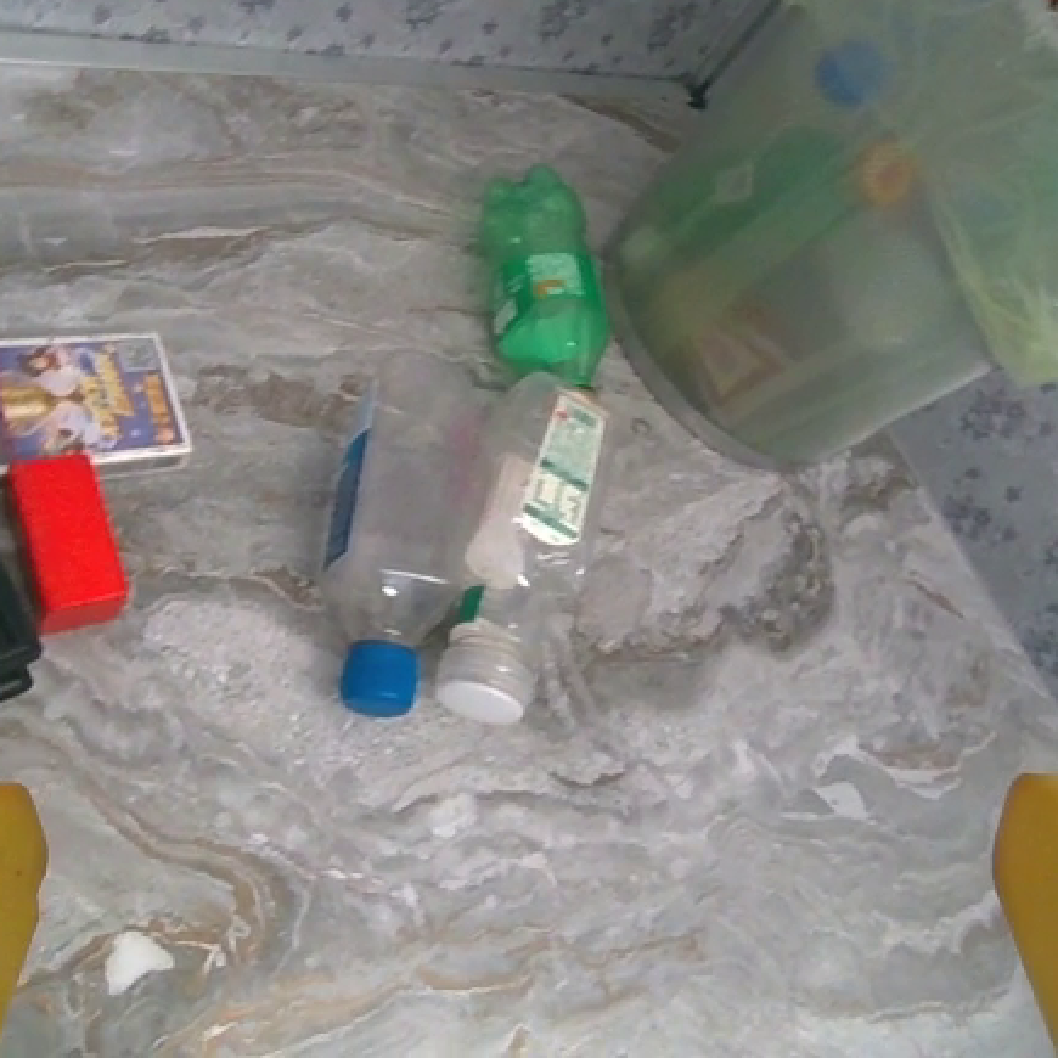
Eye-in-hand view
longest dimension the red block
It's 0.064 metres long.
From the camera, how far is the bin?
The bin sits about 0.420 metres away.
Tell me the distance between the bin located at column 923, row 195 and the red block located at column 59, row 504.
Roughly 0.381 metres.
